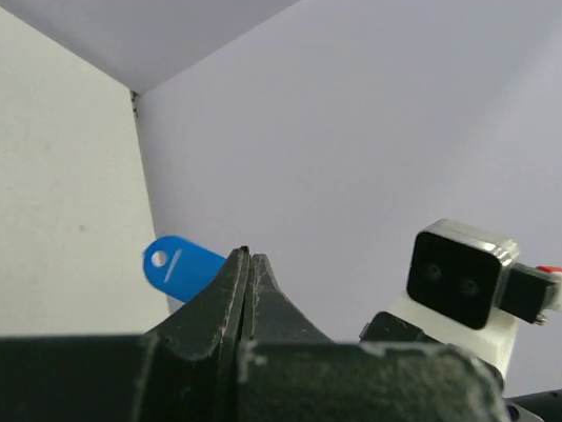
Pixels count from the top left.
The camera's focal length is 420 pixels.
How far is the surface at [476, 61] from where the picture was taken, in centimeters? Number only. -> 69.5
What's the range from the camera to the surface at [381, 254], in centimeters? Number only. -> 68.8
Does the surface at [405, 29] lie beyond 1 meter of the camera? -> no
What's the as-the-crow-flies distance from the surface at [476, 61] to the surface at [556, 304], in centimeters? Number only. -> 61.5
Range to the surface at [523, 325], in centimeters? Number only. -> 58.3
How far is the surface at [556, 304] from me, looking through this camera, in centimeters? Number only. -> 19.0
